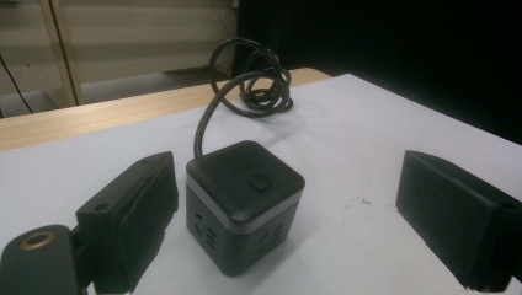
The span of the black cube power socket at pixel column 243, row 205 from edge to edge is 8.0 centimeters.
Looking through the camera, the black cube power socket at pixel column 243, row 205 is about 14.7 centimeters away.
